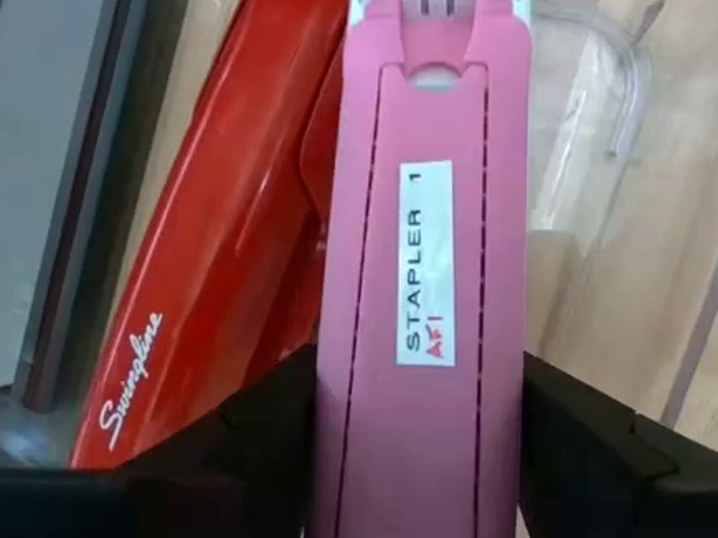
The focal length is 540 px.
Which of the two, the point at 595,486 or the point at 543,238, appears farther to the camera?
the point at 543,238

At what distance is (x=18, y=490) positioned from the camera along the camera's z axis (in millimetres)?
35

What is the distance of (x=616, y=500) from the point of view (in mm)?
63

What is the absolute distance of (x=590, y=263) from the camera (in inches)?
6.53

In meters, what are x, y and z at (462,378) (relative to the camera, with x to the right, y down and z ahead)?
(0.016, 0.017, 0.081)

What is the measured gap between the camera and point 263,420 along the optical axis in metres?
0.071

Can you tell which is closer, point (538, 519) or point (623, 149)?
point (538, 519)

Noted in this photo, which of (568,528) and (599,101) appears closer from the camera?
(568,528)

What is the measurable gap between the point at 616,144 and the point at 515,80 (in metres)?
0.090

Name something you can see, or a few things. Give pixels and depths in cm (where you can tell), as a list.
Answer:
- pink stapler [420, 269]: 8.5 cm
- red stapler [195, 286]

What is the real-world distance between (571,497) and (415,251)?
0.042m

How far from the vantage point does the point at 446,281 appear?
85 mm

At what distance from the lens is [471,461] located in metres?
0.079

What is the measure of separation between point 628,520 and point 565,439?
0.015m

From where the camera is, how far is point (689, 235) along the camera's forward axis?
0.159 metres

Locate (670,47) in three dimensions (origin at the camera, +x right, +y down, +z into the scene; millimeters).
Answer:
(94, -67, 160)

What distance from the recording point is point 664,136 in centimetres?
16.1
